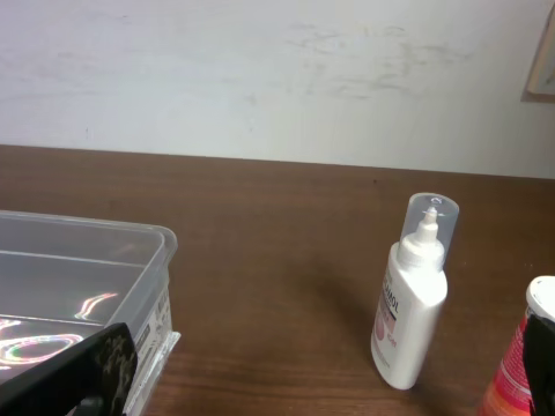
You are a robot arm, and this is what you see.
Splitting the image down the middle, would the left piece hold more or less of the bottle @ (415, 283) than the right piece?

less

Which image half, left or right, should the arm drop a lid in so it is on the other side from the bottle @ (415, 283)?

left

